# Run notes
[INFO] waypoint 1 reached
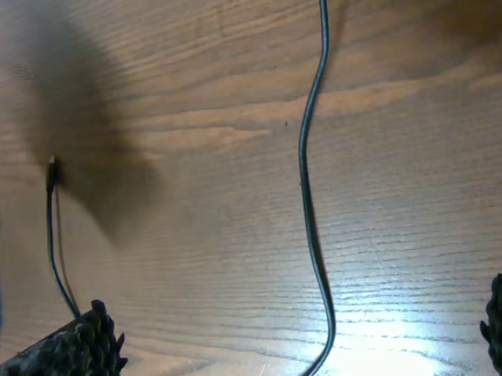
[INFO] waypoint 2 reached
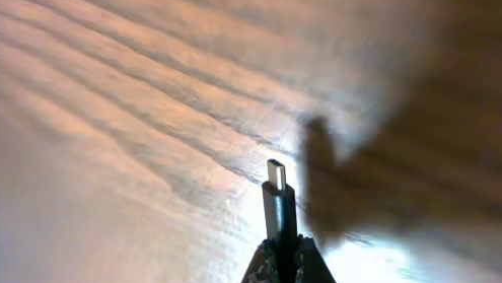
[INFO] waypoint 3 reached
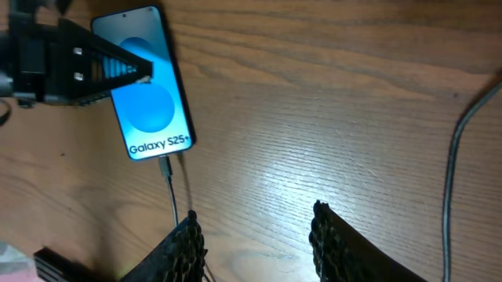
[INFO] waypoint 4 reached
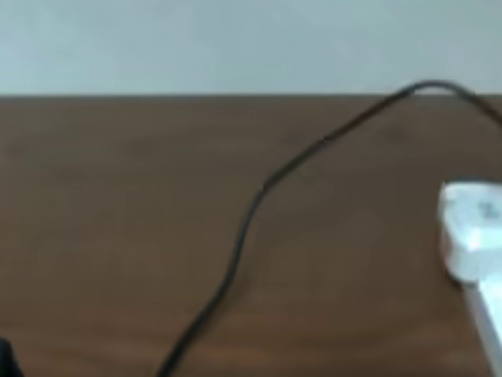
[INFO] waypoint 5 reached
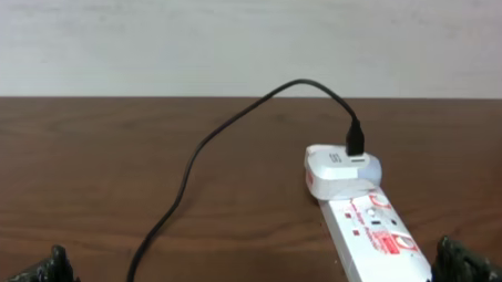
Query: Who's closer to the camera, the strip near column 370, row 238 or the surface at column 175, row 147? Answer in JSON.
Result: {"result": "strip near column 370, row 238"}
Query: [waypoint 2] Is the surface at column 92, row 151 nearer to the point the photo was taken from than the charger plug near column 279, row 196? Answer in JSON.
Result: {"result": false}
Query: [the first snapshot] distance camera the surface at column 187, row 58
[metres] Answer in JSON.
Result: {"result_m": 0.318}
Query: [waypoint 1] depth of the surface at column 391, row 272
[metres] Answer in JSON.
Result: {"result_m": 0.247}
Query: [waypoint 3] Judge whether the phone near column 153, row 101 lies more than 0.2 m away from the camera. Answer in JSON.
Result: {"result": true}
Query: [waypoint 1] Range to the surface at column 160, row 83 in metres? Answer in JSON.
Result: {"result_m": 0.332}
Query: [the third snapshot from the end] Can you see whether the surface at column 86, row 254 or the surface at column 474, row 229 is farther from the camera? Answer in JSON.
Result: {"result": "surface at column 86, row 254"}
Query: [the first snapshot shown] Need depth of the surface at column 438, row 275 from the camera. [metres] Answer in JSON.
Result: {"result_m": 0.233}
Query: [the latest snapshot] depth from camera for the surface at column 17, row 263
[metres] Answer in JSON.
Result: {"result_m": 0.298}
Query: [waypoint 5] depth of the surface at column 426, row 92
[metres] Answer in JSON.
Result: {"result_m": 0.649}
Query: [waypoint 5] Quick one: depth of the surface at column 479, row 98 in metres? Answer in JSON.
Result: {"result_m": 0.638}
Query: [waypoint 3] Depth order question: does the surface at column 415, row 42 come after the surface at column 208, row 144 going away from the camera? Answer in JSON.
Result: {"result": false}
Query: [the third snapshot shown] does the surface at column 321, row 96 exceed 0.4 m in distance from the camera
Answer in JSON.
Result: {"result": false}
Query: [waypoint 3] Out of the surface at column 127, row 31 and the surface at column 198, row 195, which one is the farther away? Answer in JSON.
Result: {"result": "surface at column 198, row 195"}
